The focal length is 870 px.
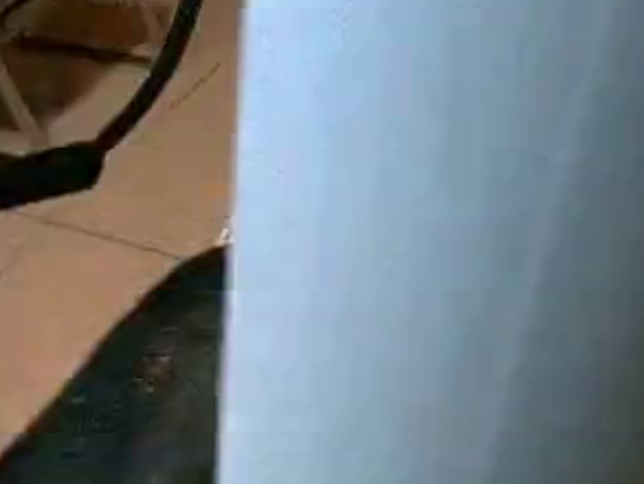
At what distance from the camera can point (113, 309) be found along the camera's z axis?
1.346m

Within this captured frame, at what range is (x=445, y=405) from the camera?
5.3 cm

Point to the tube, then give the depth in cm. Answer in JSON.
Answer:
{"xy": [627, 133], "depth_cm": 4.2}

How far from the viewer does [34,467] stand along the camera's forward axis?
0.229 feet

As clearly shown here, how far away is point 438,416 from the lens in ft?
0.175

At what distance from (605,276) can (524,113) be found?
10 mm

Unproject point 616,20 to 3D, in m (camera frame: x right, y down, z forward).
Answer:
(0.014, -0.010, 0.039)

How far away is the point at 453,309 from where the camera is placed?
4.9 centimetres

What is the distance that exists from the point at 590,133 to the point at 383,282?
0.050 feet

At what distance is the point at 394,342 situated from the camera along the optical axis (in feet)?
0.171

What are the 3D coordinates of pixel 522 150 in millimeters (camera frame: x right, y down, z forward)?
(10, -5, 44)

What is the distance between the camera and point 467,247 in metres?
0.047

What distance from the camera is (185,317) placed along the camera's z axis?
0.085 meters

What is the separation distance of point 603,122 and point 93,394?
51mm
